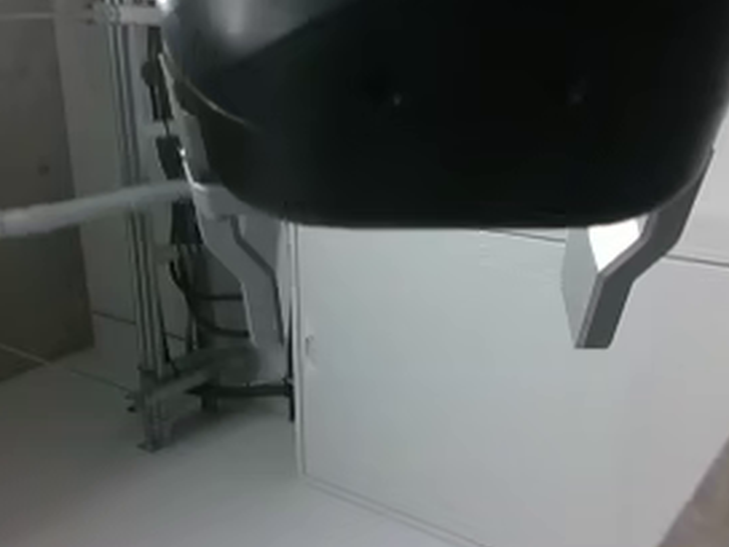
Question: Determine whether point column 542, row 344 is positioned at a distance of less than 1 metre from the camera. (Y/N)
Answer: N

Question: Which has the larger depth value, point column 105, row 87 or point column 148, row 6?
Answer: point column 105, row 87

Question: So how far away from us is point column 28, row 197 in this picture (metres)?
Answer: about 2.40 metres

